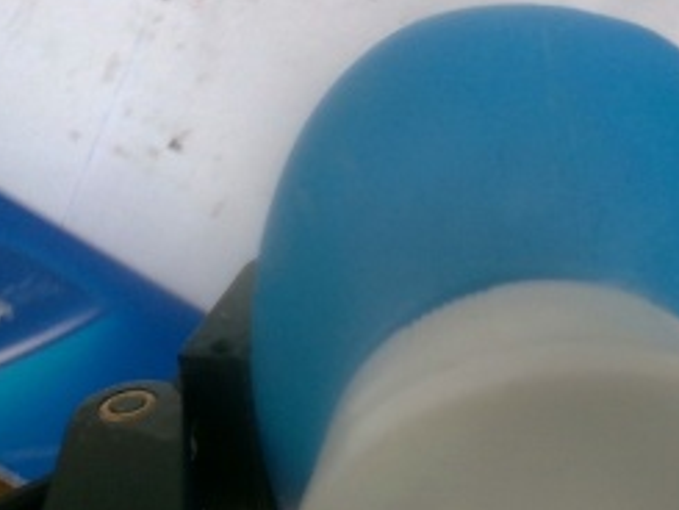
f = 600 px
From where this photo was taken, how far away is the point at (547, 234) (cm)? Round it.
approx. 8 centimetres
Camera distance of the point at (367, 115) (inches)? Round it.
approx. 4 inches
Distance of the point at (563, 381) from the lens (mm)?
approx. 58 millimetres
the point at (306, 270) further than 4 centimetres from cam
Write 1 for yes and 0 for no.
1
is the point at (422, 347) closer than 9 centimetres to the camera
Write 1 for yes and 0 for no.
1
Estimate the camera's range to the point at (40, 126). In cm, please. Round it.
approx. 35 centimetres
